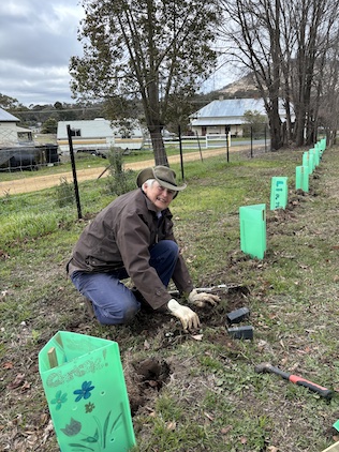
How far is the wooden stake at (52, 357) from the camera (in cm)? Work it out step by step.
Opposite edges: (50, 348), (54, 367)
Physical span: about 8.0 cm
Span in the image = sqrt((54 - 50)^2 + (367 - 348)^2) = 19 px
Focal length: about 360 px
Depth = focal length * physical span / span in the image = 360 * 8.0 / 19 = 151.6 cm
